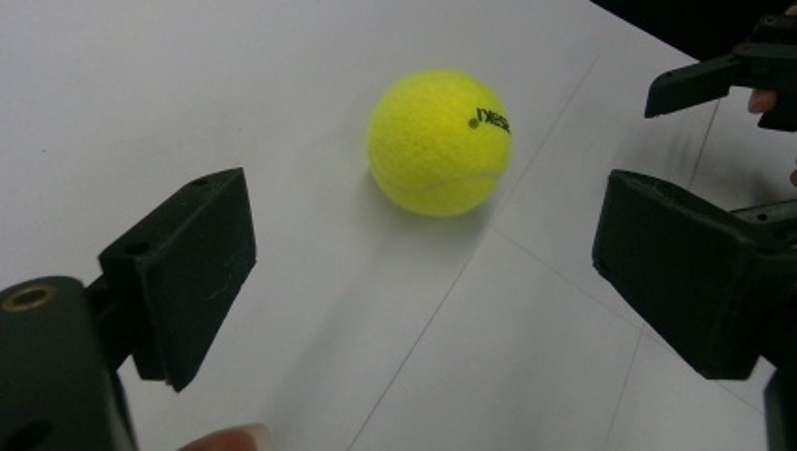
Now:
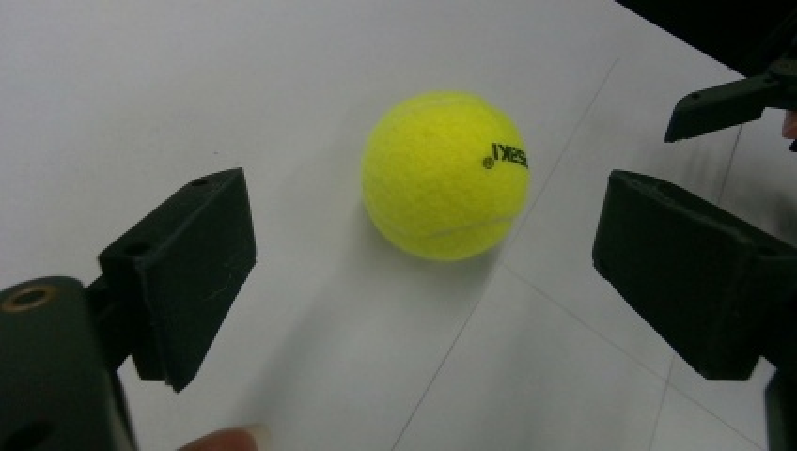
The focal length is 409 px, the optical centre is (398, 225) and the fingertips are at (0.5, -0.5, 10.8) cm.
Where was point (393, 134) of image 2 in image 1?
[394, 103]
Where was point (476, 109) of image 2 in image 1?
[464, 81]
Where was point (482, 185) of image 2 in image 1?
[468, 141]
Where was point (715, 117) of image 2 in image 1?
[688, 93]
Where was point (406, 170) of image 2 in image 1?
[405, 130]
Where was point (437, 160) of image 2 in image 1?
[431, 121]
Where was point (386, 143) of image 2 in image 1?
[388, 111]
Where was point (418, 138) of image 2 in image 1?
[415, 104]
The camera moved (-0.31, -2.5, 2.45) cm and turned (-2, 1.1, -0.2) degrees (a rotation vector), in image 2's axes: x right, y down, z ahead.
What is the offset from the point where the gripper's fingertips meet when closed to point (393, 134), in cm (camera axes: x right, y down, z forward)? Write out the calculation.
In image 1: (394, 103)
Lens distortion: small
Corrected for the turn = (394, 103) rotated by (2, -1.1, 0.2) degrees = (387, 87)
Disparity in y = 87 - 134 = -47 px
Pixels from centre = 87 - 225 = -138 px
Depth = (focal length · move down - pixels from centre · move ahead) / disparity = (409 · (-2.5) - (-138) · 2.45) / (-47) = (-1022.5 - (-338.1)) / (-47) = -684.4 / (-47) = 14.6 cm
Right of the camera = (x - centre x) · depth / focal length = (393 - 398) · 14.6 / 409 = -0.2 cm
Down from the camera = (y - centre y) · depth / focal length = (134 - 225) · 14.6 / 409 = -3.2 cm
Offset = (right, down, depth) - fingertips = (-0.2, -3.2, 14.6) - (0.5, -0.5, 10.8) = (-0.7, -2.7, 3.8) cm
Between the fingers? no
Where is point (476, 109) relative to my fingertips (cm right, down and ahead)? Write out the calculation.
In image 1: (464, 81)
Lens distortion: small
Corrected for the turn = (464, 81) rotated by (2, -1.1, 0.2) degrees = (457, 65)
Disparity in y = 65 - 109 = -44 px
Pixels from centre = 65 - 225 = -160 px
Depth = (focal length · move down - pixels from centre · move ahead) / disparity = (409 · (-2.5) - (-160) · 2.45) / (-44) = (-1022.5 - (-392)) / (-44) = -630.5 / (-44) = 14.3 cm
Right of the camera = (x - centre x) · depth / focal length = (476 - 398) · 14.3 / 409 = 2.7 cm
Down from the camera = (y - centre y) · depth / focal length = (109 - 225) · 14.3 / 409 = -4.1 cm
Offset = (right, down, depth) - fingertips = (2.7, -4.1, 14.3) - (0.5, -0.5, 10.8) = (2.2, -3.6, 3.5) cm
Between the fingers? no
